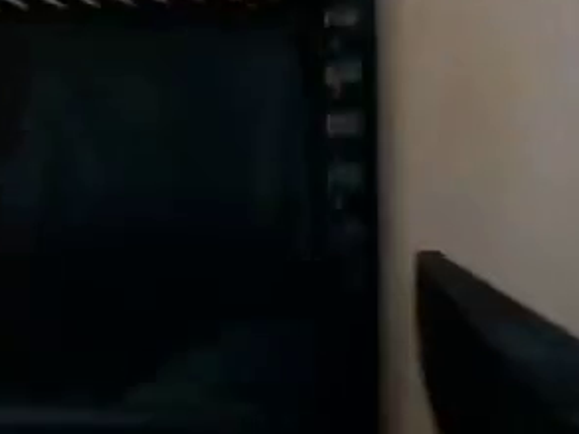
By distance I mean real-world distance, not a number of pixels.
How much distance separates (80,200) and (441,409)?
0.092m

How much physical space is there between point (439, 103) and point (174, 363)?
8.1cm

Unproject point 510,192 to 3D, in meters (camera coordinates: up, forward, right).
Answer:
(0.005, 0.135, 0.048)

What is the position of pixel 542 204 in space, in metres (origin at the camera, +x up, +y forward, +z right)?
(0.003, 0.134, 0.054)

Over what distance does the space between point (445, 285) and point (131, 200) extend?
0.079 metres

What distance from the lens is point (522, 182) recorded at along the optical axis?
5.33 inches

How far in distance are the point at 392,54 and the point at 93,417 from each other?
4.07 inches

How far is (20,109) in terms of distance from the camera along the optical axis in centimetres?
15.0

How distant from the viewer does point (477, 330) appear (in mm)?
77

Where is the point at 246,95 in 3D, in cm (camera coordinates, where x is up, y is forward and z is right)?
(2.7, 14.1, -0.9)

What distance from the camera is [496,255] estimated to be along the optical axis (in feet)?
0.435

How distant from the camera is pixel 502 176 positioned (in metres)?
0.136

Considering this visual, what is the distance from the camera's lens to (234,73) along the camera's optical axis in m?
0.141

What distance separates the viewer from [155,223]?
142 mm

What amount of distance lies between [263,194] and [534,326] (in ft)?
0.241

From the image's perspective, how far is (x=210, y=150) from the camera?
0.141m

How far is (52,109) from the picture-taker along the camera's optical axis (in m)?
0.148
